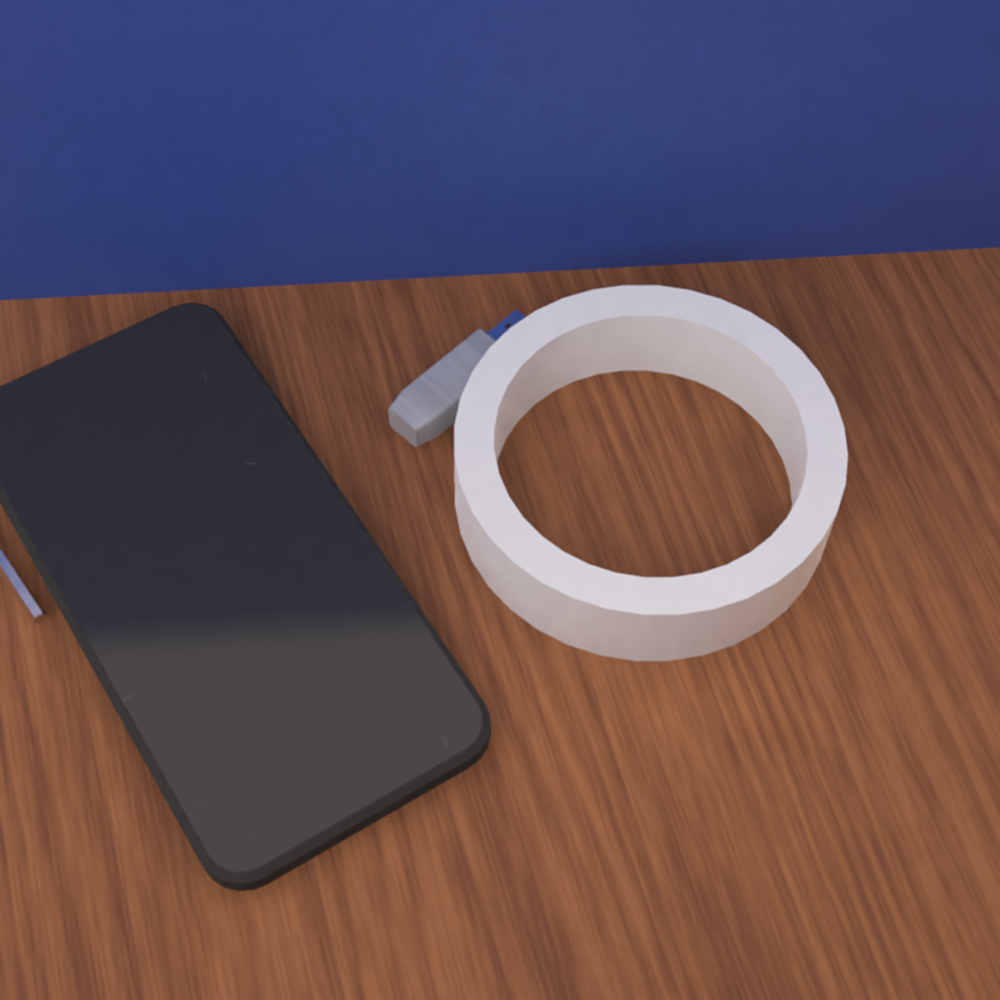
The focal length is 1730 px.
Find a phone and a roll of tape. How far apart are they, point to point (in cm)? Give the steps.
Phone: at (229, 597), depth ~ 41.3 cm
Roll of tape: at (680, 349), depth ~ 44.8 cm
Gap across the image ~ 12.8 cm
Depth gap = 44.8 - 41.3 = 3.5 cm
Straight-line distance = sqrt(gap across the image**2 + depth gap**2) = sqrt(12.8**2 + 3.5**2) = 13.3 cm
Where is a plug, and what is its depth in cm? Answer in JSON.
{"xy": [442, 387], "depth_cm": 44.2}
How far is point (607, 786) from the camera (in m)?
0.398
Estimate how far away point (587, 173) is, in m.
0.443
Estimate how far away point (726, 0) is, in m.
0.397
